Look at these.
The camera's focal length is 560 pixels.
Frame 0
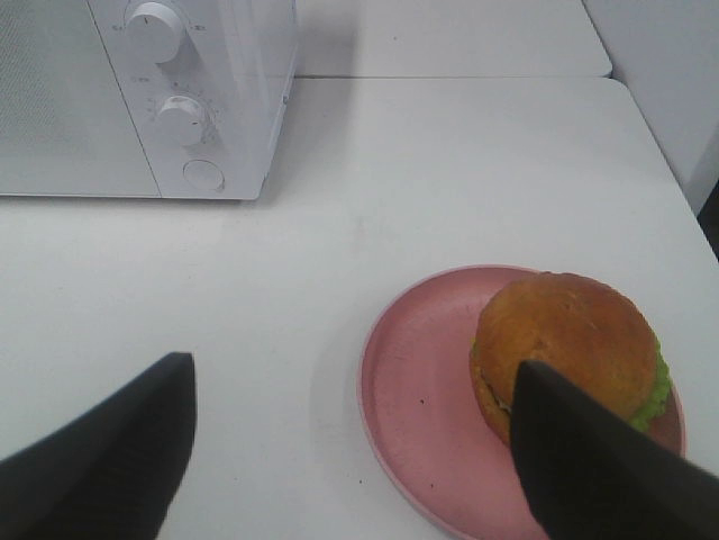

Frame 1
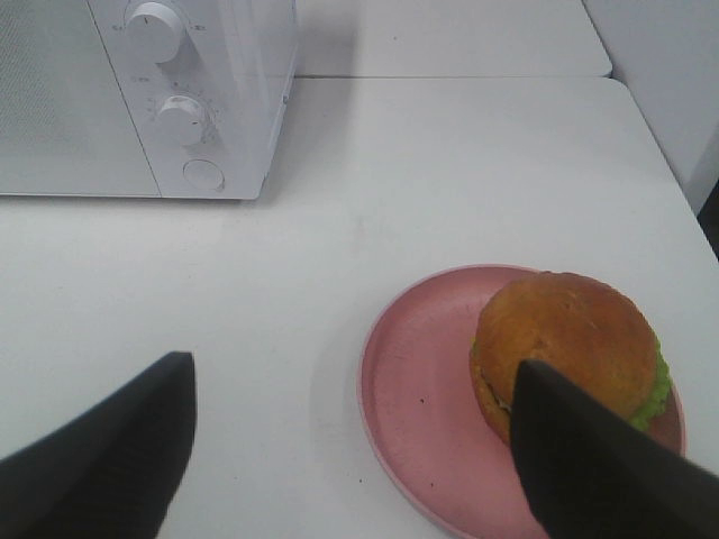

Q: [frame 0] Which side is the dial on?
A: left
